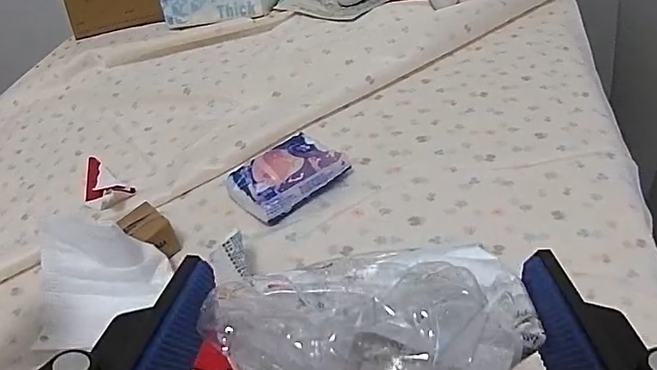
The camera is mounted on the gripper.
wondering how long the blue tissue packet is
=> 7.3cm
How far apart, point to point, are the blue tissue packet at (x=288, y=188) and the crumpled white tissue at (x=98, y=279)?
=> 13.5cm
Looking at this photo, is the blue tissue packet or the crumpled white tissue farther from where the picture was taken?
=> the blue tissue packet
